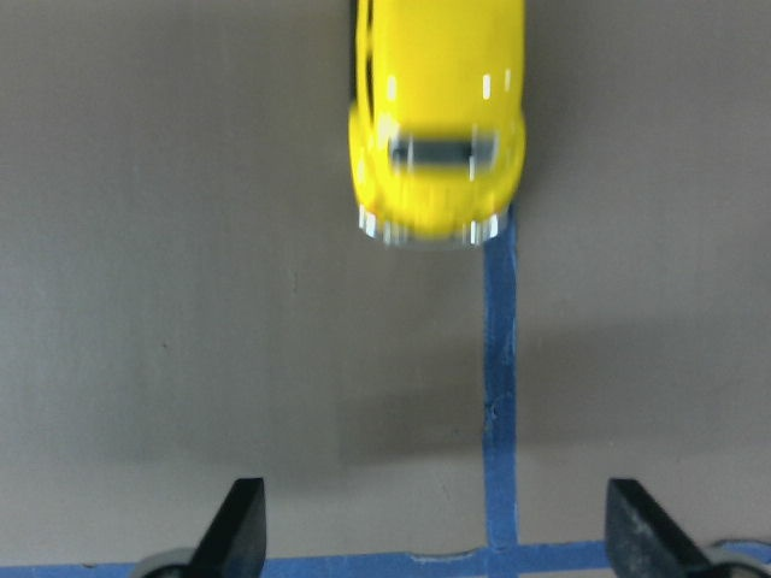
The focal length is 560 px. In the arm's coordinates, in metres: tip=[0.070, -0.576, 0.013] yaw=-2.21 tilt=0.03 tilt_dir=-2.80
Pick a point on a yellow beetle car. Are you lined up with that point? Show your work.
Yellow beetle car: pixel (437, 75)
Where the gripper would land: (427, 467)
Error right in the image ≈ 0.000 m
Error up in the image ≈ 0.109 m
Image right, in the arm's axes = (cos(yaw), sin(yaw)) = (cos(-2.21), sin(-2.21)) = (-0.597, -0.803)
Image up, in the arm's axes = (-sin(yaw), cos(yaw)) = (0.803, -0.597)
Move = error right · image right + error up · image up = 0.000 · (-0.597, -0.803) + 0.109 · (0.803, -0.597) = (0.088, -0.065) m
New position = tip + move = (0.070, -0.576) + (0.088, -0.065) = (0.158, -0.641) m
Distance to move = √(0.088² + (-0.065)²) = 0.109 m
Lined up (within 0.02 m)? 0.109 ≥ 0.02, so no
